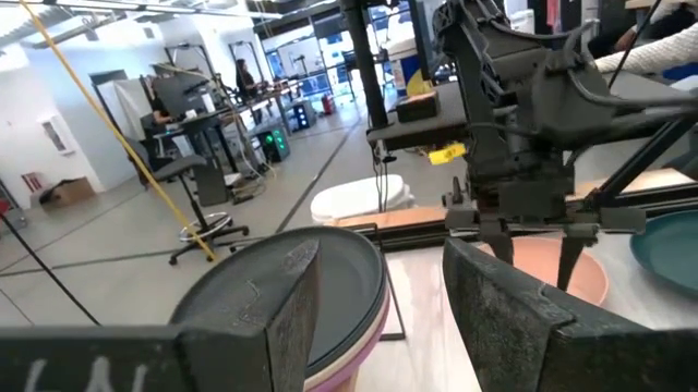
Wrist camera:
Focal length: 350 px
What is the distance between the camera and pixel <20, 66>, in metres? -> That's 4.840 metres.
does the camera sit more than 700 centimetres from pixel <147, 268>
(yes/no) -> no
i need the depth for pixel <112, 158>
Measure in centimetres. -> Maybe 551.9 centimetres.
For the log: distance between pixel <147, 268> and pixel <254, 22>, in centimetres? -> Close to 399.9 centimetres.
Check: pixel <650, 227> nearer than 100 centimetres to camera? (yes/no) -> yes
